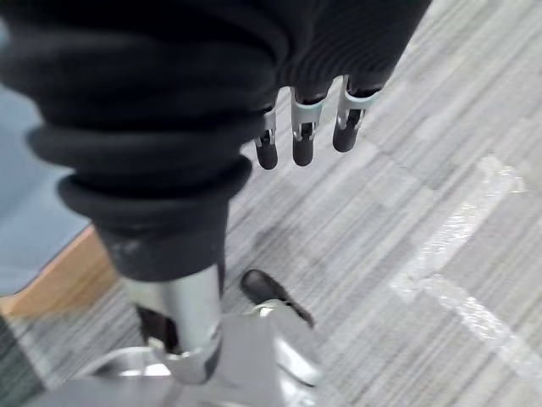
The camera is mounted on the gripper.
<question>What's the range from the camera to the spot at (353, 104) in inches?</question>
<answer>5.3</answer>
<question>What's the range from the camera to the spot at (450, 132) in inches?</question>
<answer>23.7</answer>
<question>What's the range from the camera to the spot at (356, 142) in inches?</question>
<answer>24.1</answer>
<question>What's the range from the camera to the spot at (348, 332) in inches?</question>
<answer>21.5</answer>
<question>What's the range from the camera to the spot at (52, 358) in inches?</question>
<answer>20.9</answer>
